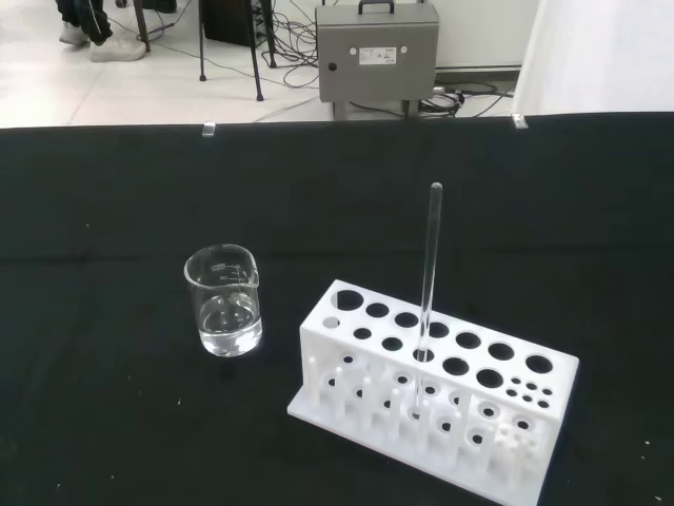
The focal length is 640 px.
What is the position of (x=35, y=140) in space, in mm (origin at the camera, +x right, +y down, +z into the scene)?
(-471, -176, 1004)

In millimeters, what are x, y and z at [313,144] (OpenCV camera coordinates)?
(-41, -169, 992)

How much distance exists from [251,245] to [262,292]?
0.090 meters

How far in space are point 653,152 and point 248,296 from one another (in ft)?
2.227

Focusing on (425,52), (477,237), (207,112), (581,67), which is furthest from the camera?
(207,112)

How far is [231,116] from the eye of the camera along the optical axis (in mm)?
2629

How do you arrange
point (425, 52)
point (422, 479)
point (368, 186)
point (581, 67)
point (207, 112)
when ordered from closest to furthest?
point (422, 479) → point (368, 186) → point (581, 67) → point (425, 52) → point (207, 112)

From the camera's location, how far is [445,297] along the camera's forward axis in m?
0.723

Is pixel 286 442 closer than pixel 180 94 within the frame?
Yes

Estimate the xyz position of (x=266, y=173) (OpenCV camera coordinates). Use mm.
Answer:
(-106, -117, 929)

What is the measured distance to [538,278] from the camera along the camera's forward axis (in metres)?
0.747

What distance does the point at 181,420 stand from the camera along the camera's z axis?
0.599m

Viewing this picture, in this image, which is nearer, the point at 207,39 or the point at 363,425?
the point at 363,425

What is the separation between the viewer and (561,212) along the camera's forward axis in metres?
0.848

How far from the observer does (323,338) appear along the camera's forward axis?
56.5 centimetres

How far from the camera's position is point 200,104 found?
8.908 feet

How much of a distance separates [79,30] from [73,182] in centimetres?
260.1

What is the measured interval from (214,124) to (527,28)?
76.52 inches

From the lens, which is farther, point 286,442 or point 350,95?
point 350,95

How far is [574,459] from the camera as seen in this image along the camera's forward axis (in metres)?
0.564

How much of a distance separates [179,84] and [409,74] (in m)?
1.078

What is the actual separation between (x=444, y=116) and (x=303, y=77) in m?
0.719

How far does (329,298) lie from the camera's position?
0.596 metres
